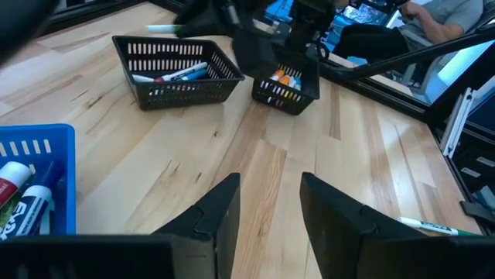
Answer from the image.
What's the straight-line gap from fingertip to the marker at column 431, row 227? 34.5 cm.
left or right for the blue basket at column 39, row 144 Left for the blue basket at column 39, row 144.
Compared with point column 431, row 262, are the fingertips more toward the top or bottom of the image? The fingertips are nearer the top of the image than point column 431, row 262.
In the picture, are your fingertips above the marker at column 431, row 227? Yes.
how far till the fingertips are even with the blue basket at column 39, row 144 9.6 cm.
